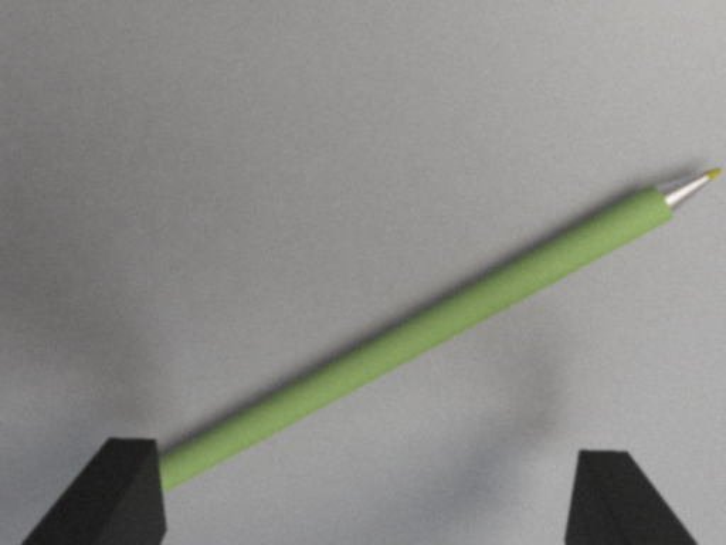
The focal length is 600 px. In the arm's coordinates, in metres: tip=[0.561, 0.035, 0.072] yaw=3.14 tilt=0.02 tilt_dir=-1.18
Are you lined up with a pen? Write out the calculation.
Pen: pixel (434, 325)
Going straight down, the gripper lands at: (367, 424)
Gap right in the picture: about 0.012 m
Gap up in the picture: about 0.026 m
Picture right, in the arm's axes = (cos(yaw), sin(yaw)) = (cos(3.14), sin(3.14)) = (-1.000, 0.002)
Picture up, in the arm's axes = (-sin(yaw), cos(yaw)) = (-0.002, -1.000)
Move = gap right * picture right + gap up * picture up = 0.012 * (-1.000, 0.002) + 0.026 * (-0.002, -1.000) = (-0.012, -0.026) m
New position = tip + move = (0.561, 0.035) + (-0.012, -0.026) = (0.549, 0.009) m
Length of the move = sqrt((-0.012)^2 + (-0.026)^2) = 0.029 m
Lined up (within 0.02 m)? 0.029 >= 0.02, so no
